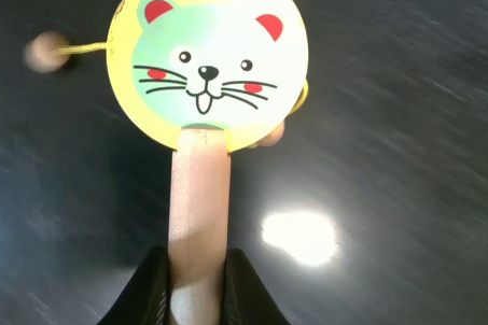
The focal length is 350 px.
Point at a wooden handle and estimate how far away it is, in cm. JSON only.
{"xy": [198, 196], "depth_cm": 8.6}
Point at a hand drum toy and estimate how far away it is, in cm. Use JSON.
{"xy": [204, 51], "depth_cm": 8.4}
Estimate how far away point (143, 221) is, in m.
0.130
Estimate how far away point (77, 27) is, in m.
0.124
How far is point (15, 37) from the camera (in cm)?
12.4
